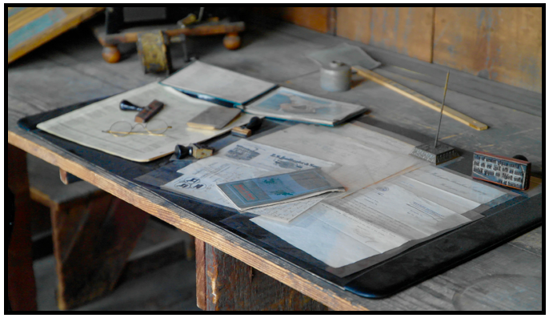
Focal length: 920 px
Input: Distance of the yellow wooden object located at column 420, row 98 from the lens (m)?
Output: ~1.67 meters
Input: What length does the open book located at column 258, row 96 have (m)?
Output: ~0.36 meters
Input: Which is nearer in depth, the black leather desk mat or the open ledger book located at column 135, row 143?
Output: the black leather desk mat
Input: Check the length of the open ledger book located at column 135, row 143. Use m.
Output: ~0.36 meters
Input: Length of the white paper document located at column 382, row 217 (m)?
Output: ~0.33 meters
